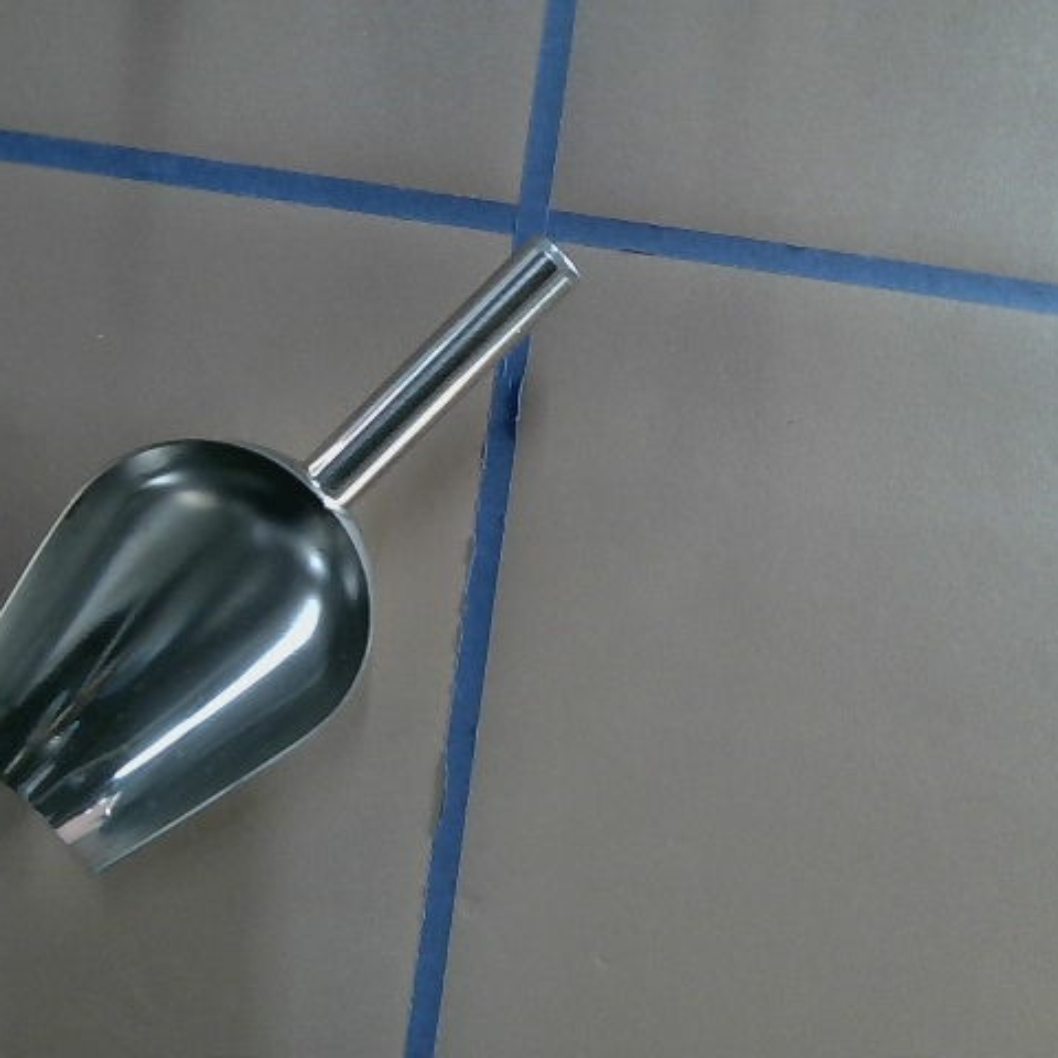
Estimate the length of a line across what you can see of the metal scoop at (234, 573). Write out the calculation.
Real size ~ 23.1 cm
Edges: (16, 792), (558, 250)
Size in the image = sqrt((558 - 16)**2 + (792 - 250)**2) = 767 px
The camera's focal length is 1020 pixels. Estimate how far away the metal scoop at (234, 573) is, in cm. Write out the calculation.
Distance from the camera = focal length * real size / size in the image = 1020 * 23.1 / 767 = 30.7 cm
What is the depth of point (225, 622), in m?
0.304
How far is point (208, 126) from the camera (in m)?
0.329
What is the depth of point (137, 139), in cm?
32.8
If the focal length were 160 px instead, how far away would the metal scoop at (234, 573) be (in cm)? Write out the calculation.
Distance from the camera = focal length * real size / size in the image = 160 * 23.1 / 767 = 4.8 cm
